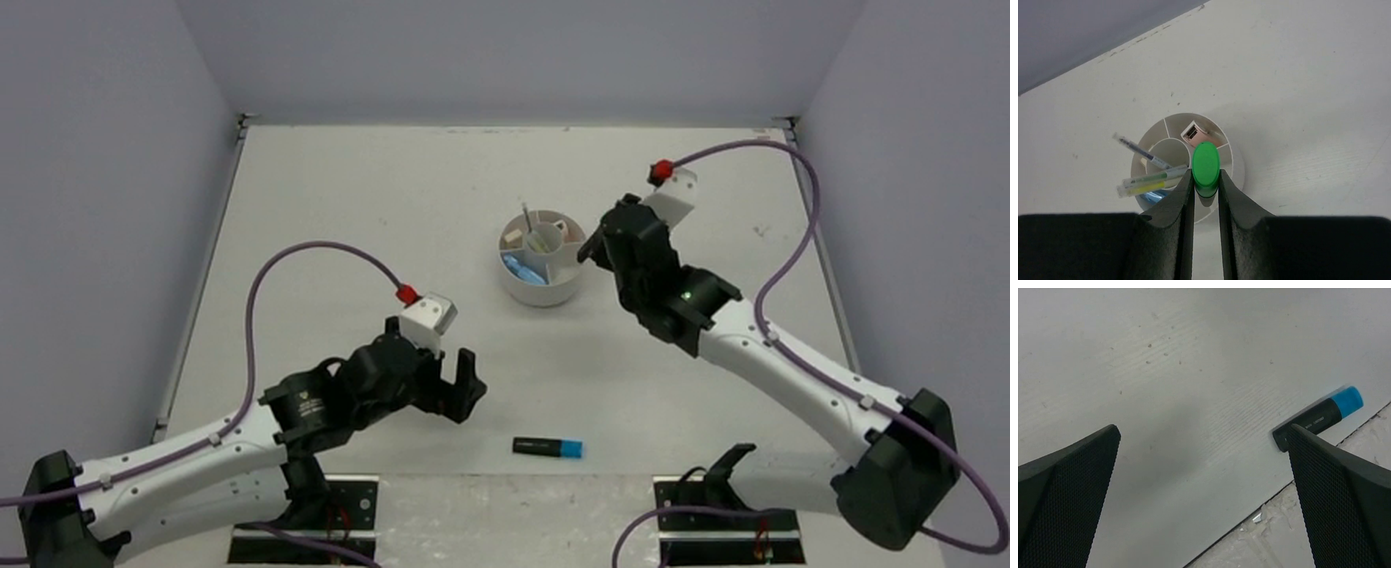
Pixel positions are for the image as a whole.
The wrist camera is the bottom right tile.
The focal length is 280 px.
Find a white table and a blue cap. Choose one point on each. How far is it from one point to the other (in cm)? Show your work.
White table: at (1196, 310), depth ≈ 27.1 cm
Blue cap: at (1348, 401), depth ≈ 29.0 cm
Difference in the image plane ≈ 18.1 cm
Depth difference = 29.0 − 27.1 = 1.9 cm
Total distance = √(difference in the image plane² + depth difference²) = √(18.1² + 1.9²) = 18.2 cm
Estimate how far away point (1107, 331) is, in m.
0.248
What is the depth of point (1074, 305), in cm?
24.2
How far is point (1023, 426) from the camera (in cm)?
22.5
